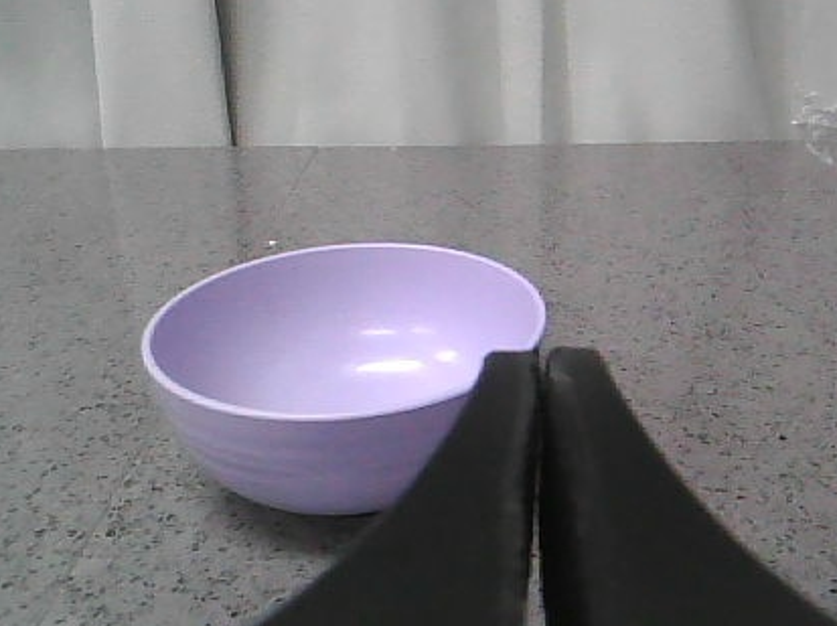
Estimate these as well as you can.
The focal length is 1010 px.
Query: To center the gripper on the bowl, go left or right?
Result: left
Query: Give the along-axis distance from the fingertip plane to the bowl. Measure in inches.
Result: 9.1 in
